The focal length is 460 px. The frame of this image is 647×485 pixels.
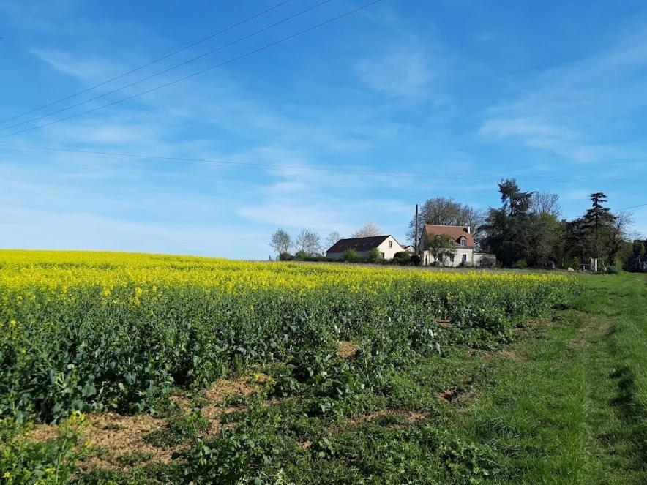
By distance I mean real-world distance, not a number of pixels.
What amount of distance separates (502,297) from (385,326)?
295 inches

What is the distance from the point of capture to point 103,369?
5.87m

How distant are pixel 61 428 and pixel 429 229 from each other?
2804 inches

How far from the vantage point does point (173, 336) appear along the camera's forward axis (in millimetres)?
6621

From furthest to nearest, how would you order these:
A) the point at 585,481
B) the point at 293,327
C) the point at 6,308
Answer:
1. the point at 293,327
2. the point at 6,308
3. the point at 585,481

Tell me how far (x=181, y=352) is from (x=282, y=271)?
18.4m

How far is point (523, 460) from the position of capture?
5.16 m

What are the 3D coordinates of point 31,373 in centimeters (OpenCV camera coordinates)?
(-333, 149, 524)

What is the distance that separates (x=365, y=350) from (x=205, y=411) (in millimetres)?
3312

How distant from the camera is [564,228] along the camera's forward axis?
207 ft

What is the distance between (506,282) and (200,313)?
51.3 feet

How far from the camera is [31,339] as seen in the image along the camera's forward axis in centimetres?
551

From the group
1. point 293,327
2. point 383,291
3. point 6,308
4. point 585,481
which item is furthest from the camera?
point 383,291

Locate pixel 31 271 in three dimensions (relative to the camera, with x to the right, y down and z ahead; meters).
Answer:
(-9.90, 0.99, 15.63)

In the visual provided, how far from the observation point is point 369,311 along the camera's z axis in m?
11.0

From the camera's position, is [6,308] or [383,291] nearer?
[6,308]

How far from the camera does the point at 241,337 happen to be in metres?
7.80

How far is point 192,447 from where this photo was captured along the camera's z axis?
14.9 ft

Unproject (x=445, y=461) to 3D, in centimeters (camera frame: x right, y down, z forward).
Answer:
(132, 237, 498)

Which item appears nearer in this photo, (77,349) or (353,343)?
(77,349)

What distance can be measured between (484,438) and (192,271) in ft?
52.4

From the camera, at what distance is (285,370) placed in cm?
795

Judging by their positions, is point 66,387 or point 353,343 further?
point 353,343
